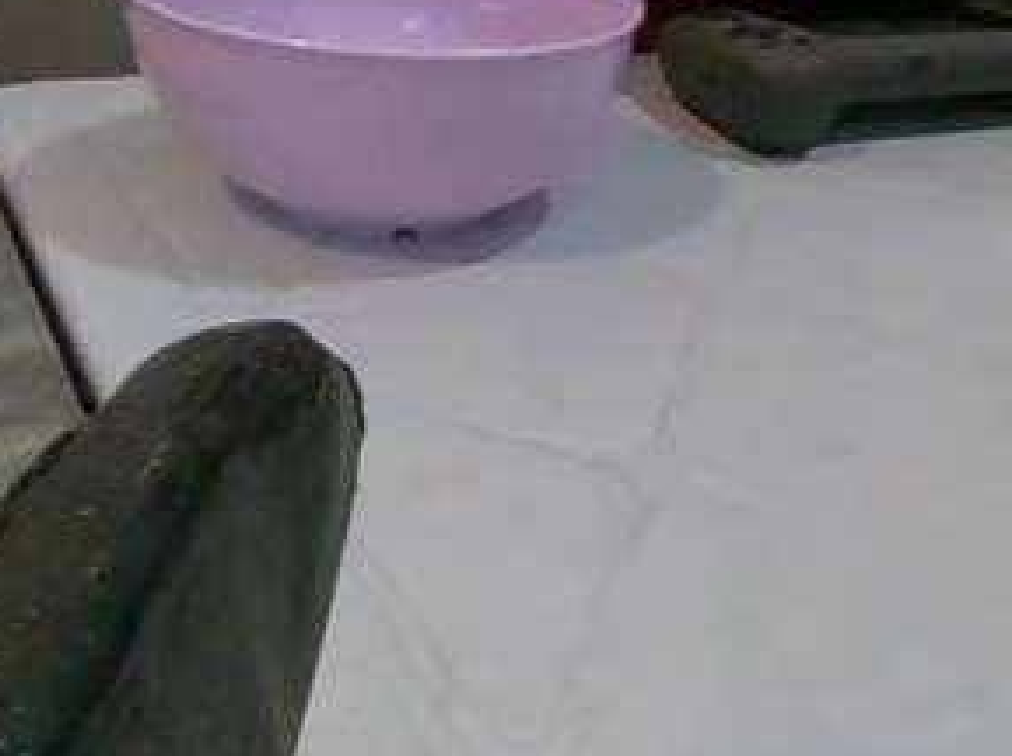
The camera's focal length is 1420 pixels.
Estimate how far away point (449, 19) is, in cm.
46.3
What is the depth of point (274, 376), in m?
0.085
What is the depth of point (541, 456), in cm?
31.3
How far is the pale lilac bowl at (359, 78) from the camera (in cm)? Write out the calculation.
Physical size ~ 12.4 cm
Edge pixels: (148, 78), (614, 78)
Apparent size = 614 - 148 = 466 px
Depth = focal length * physical size / apparent size = 1420 * 12.4 / 466 = 37.8 cm
